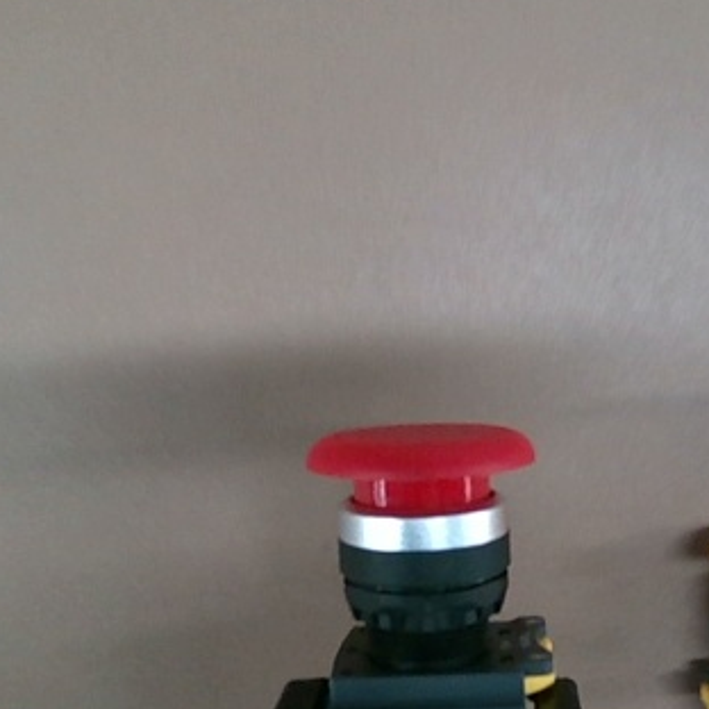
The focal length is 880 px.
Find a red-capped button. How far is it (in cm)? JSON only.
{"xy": [407, 469], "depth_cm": 14.0}
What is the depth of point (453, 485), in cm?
14.3
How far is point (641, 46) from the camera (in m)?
0.21
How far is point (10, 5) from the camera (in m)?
0.20
